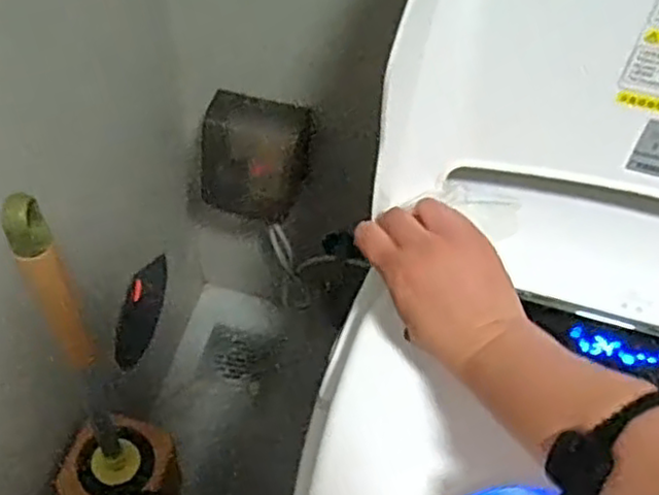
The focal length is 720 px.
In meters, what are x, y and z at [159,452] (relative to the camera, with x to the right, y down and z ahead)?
(-0.173, 0.207, 0.709)

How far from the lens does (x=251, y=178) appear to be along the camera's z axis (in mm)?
799

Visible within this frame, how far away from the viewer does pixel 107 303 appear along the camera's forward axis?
0.773 m

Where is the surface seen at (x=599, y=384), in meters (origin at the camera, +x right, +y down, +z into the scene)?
(0.149, 0.077, 0.417)

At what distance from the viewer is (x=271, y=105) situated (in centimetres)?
77.3

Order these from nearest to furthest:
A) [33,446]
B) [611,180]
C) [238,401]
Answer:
[611,180], [33,446], [238,401]

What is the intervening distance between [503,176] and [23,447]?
0.492 metres

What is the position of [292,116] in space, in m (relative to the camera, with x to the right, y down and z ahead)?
(-0.040, -0.138, 0.772)

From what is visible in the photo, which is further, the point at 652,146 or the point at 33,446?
the point at 33,446

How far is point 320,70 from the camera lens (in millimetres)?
729

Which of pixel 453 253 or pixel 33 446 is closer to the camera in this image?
pixel 453 253

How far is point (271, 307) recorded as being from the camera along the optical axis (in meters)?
1.113

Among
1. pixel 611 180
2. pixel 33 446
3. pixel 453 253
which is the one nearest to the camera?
pixel 453 253

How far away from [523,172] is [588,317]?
117 mm

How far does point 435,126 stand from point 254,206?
301 mm

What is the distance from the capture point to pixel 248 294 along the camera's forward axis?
3.637 ft

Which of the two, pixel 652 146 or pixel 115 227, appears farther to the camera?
pixel 115 227

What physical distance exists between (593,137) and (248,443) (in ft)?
2.252

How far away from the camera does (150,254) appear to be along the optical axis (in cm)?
83.9

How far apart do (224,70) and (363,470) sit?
0.437 metres

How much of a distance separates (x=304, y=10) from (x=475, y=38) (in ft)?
0.706

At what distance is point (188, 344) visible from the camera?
1.061 meters

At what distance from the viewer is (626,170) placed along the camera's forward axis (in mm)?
551
